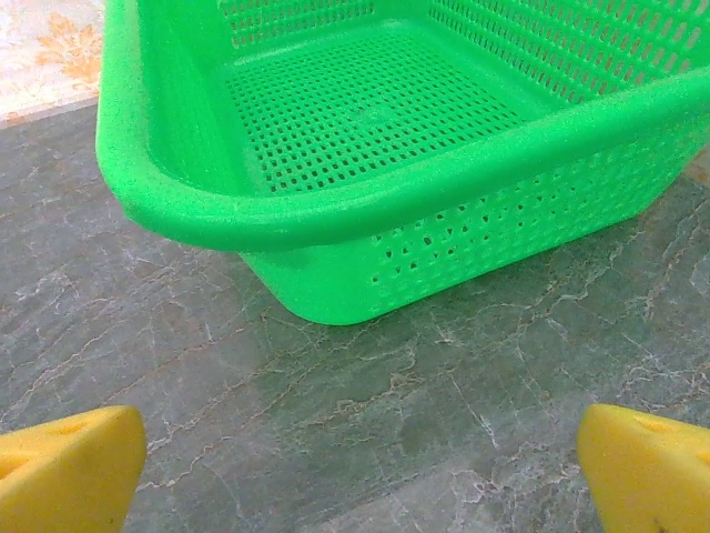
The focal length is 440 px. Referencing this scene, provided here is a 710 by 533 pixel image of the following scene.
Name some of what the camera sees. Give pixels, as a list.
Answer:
- green mesh basket (334, 218)

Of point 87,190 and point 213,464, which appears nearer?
point 213,464

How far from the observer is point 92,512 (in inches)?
3.04

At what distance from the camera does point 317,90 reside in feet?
1.09

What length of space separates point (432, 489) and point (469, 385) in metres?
0.04

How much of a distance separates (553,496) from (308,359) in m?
0.10

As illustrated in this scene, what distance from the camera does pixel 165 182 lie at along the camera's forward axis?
0.11m

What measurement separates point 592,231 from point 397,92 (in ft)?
0.60

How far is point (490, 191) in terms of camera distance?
10.6 centimetres

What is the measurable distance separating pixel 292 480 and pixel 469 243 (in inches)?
4.09

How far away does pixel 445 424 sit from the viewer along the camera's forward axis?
0.16 meters

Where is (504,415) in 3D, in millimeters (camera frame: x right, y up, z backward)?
(53, -56, -158)

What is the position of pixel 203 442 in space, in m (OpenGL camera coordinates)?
(-0.059, -0.067, -0.162)

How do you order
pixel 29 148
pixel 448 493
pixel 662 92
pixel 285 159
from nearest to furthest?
pixel 662 92 < pixel 448 493 < pixel 285 159 < pixel 29 148

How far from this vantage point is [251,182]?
26.2 cm

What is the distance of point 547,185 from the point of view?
14.2 centimetres

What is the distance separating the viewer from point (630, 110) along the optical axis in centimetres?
10.8

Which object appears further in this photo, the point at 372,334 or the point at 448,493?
the point at 372,334
